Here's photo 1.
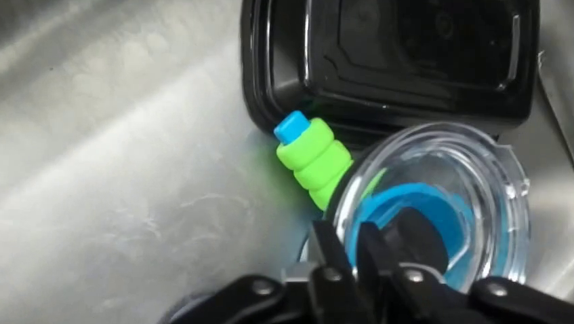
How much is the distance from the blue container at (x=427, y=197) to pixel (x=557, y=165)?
Roughly 30.6cm in a straight line.

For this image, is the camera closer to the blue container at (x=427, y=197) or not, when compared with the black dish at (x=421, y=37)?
Yes.

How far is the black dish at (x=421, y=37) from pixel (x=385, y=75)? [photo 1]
That's roughly 3.5cm.

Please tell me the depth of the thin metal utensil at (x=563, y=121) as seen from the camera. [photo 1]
The thin metal utensil at (x=563, y=121) sits about 45.0cm away.

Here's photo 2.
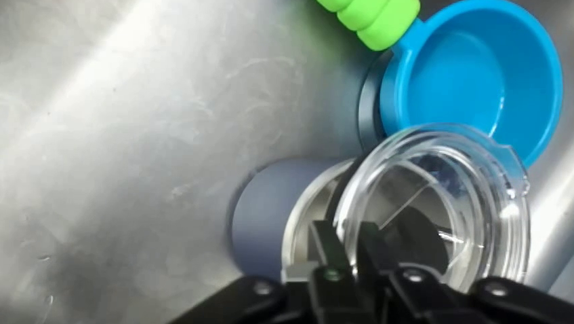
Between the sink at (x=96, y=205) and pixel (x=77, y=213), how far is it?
It comes to 1.1cm.

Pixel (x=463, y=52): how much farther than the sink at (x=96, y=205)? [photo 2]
8.0cm, approximately.

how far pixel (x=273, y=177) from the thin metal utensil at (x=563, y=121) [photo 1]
About 27.6cm apart.

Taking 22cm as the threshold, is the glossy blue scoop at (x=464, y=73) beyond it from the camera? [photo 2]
Yes.

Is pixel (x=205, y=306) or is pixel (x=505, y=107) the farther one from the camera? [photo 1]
It's pixel (x=505, y=107).

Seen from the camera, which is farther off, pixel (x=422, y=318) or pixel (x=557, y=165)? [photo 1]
Pixel (x=557, y=165) is more distant.

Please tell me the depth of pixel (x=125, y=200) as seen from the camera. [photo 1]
I'd estimate 29.6cm.

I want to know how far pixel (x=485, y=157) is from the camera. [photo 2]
I'd say 20.2cm.

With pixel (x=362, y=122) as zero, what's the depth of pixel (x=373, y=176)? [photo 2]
My estimate is -15.1cm.

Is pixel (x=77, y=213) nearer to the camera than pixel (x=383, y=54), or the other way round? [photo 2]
That would be pixel (x=77, y=213).

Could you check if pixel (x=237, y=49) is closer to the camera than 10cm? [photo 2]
No.

